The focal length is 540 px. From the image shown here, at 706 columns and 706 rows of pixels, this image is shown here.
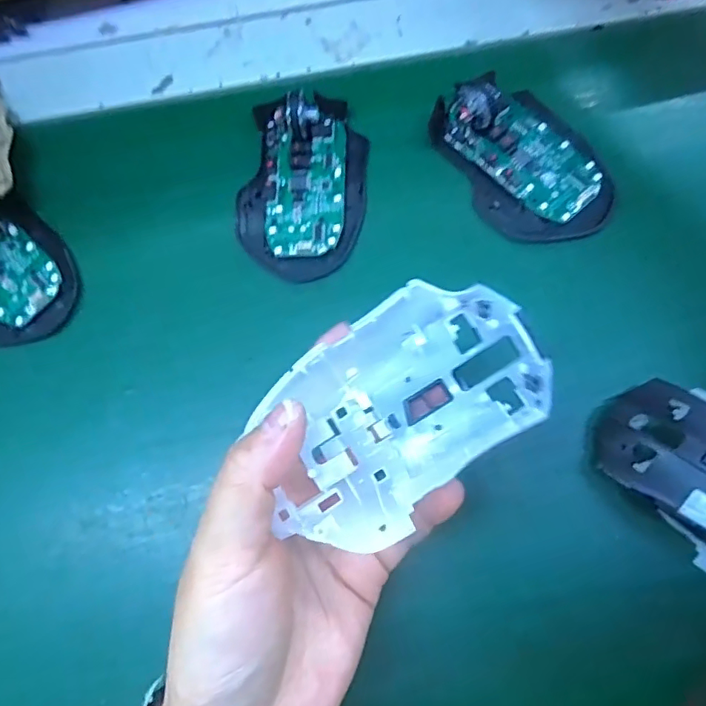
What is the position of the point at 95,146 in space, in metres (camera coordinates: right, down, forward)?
(-0.164, -0.132, 0.350)

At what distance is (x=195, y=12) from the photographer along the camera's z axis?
1.216ft

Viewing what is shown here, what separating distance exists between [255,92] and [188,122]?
0.155 ft

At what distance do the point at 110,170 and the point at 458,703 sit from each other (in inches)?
14.72

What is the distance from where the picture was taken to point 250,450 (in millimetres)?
166

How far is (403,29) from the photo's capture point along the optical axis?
1.151ft

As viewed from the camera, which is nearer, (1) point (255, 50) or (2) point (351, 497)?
(2) point (351, 497)

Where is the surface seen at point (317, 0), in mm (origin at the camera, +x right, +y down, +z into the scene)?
(-24, -237, 365)

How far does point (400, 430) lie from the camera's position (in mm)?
215

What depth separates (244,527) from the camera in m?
0.16

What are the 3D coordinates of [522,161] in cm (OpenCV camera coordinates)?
(9.9, -11.1, 31.0)

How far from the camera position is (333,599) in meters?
0.20

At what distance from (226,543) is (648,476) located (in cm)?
19.5

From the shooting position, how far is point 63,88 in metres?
0.36

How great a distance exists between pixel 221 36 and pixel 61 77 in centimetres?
10.9

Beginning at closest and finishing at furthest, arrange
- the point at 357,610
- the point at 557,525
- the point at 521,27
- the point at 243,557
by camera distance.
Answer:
the point at 243,557, the point at 357,610, the point at 557,525, the point at 521,27

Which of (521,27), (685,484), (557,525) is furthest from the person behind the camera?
(521,27)

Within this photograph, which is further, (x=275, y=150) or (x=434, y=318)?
(x=275, y=150)

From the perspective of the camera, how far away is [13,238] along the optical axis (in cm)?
33.2

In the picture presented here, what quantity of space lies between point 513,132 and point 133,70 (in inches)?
9.90

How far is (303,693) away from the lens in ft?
0.57

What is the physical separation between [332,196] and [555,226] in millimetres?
130

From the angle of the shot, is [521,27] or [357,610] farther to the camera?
[521,27]
